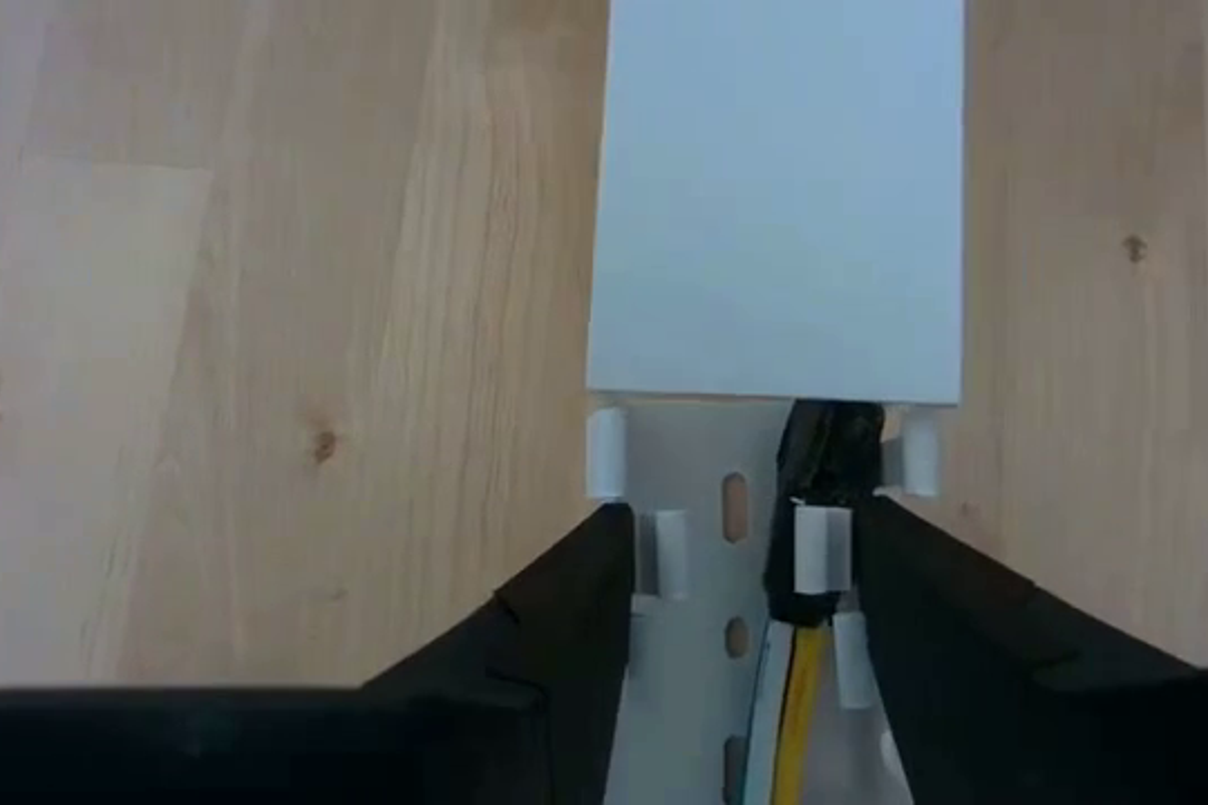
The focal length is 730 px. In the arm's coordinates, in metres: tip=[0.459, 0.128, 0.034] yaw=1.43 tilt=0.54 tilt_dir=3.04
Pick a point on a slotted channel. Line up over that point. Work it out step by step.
Slotted channel: pixel (730, 504)
Going straight down, the gripper lands at: (736, 535)
Error right in the image ≈ -0.002 m
Error up in the image ≈ 0.005 m
Image right, in the arm's axes = (cos(yaw), sin(yaw)) = (cos(1.43), sin(1.43)) = (0.140, 0.990)
Image up, in the arm's axes = (-sin(yaw), cos(yaw)) = (-0.990, 0.140)
Move = error right × image right + error up × image up = -0.002 × (0.140, 0.990) + 0.005 × (-0.990, 0.140) = (-0.005, -0.001) m
Target = tip + move = (0.459, 0.128) + (-0.005, -0.001) = (0.454, 0.127) m
Length of the move = √((-0.005)² + (-0.001)²) = 0.005 m
Already lined up (within 0.02 m)? 0.005 < 0.02, so yes
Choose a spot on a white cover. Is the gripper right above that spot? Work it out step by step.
White cover: pixel (777, 202)
Going straight down, the gripper lands at: (736, 535)
Error right in the image ≈ 0.005 m
Error up in the image ≈ 0.044 m
Image right, in the arm's axes = (cos(yaw), sin(yaw)) = (cos(1.43), sin(1.43)) = (0.140, 0.990)
Image up, in the arm's axes = (-sin(yaw), cos(yaw)) = (-0.990, 0.140)
Move = error right × image right + error up × image up = 0.005 × (0.140, 0.990) + 0.044 × (-0.990, 0.140) = (-0.043, 0.011) m
Target = tip + move = (0.459, 0.128) + (-0.043, 0.011) = (0.416, 0.139) m
Length of the move = √((-0.043)² + 0.011²) = 0.044 m
Lined up (within 0.02 m)? 0.044 ≥ 0.02, so no
